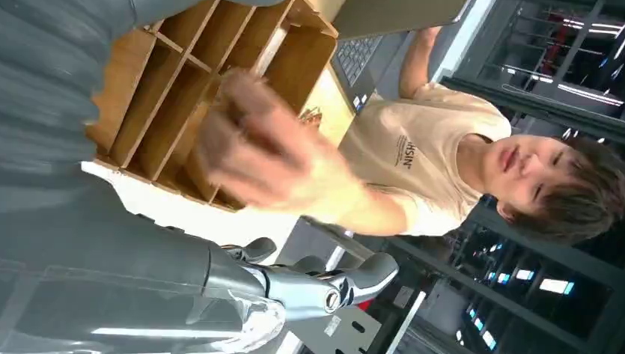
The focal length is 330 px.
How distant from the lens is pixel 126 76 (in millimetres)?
235

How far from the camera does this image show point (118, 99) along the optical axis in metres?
0.238

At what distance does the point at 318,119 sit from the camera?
60.8cm

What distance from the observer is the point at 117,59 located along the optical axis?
0.766ft

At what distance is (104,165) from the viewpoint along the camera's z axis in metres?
0.235

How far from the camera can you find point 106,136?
0.802 feet

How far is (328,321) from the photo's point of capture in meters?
1.044
